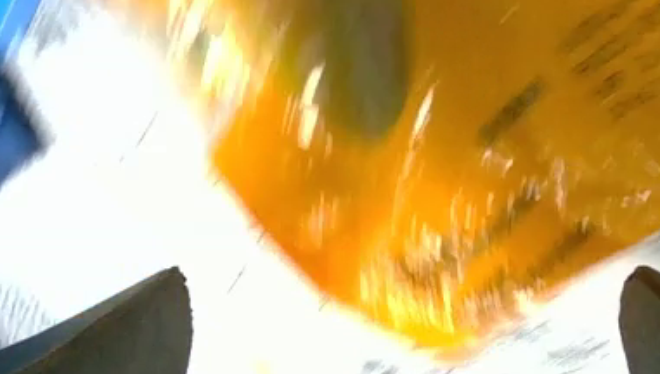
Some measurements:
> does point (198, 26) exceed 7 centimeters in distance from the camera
Yes
